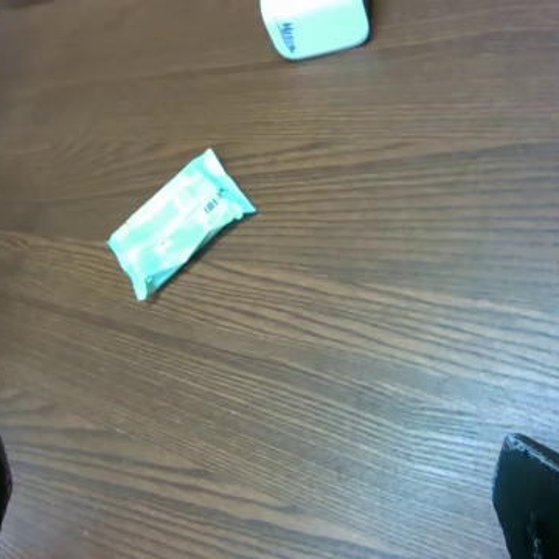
Q: The glossy green tea packet at x=199, y=202 — how far ahead of the fingertips along the approach axis, in m? A rough figure will do. Digits only.
A: 0.36
Q: pointing line of jaws within 0.041m of the glossy green tea packet at x=199, y=202
Reply YES or NO.
A: NO
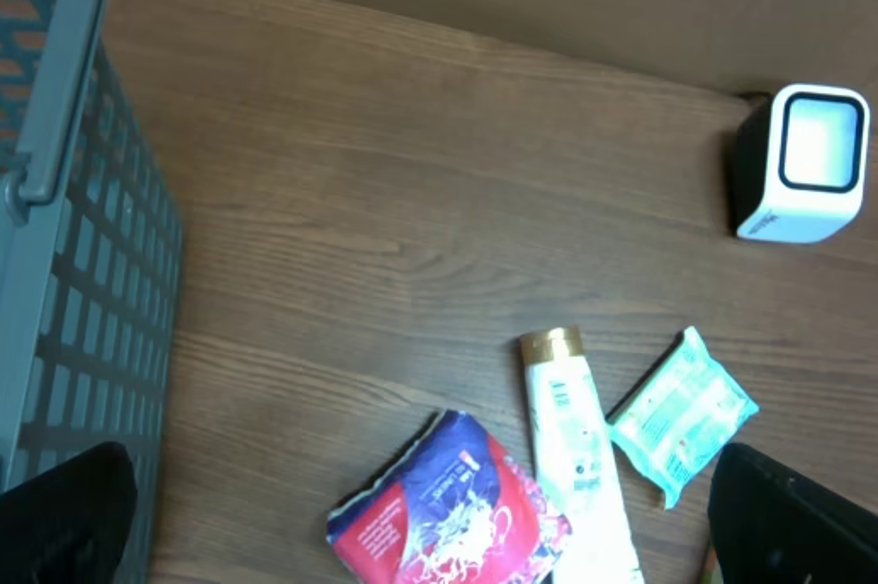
Q: The grey basket at x=24, y=224 — how far ahead of the fingertips along the approach axis, in m? A rough figure will do. Digits only.
A: 0.12
